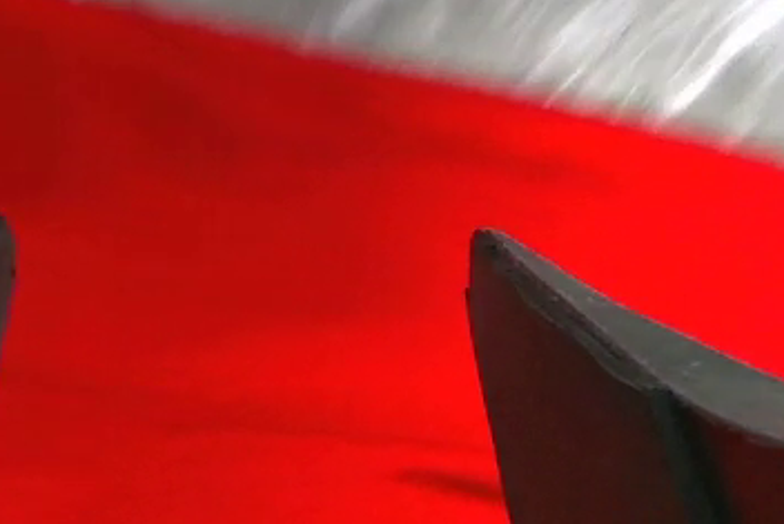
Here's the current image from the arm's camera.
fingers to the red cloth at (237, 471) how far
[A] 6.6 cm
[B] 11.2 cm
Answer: [B]
